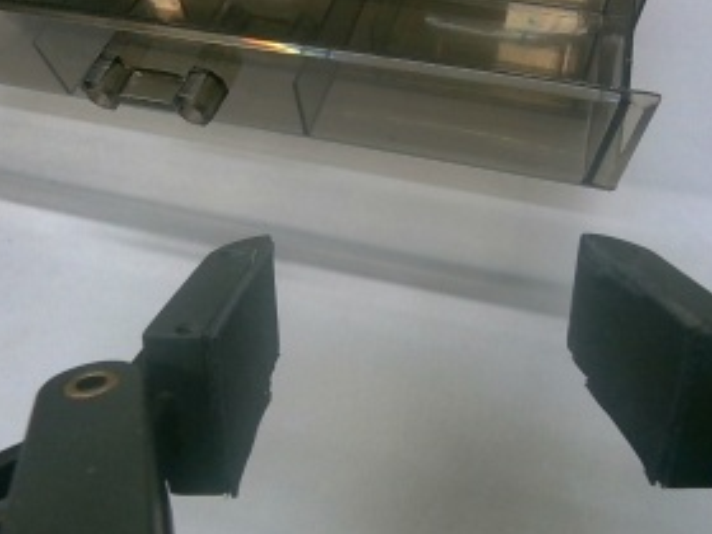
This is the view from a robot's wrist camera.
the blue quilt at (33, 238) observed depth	not in this picture
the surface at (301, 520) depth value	12.9 cm
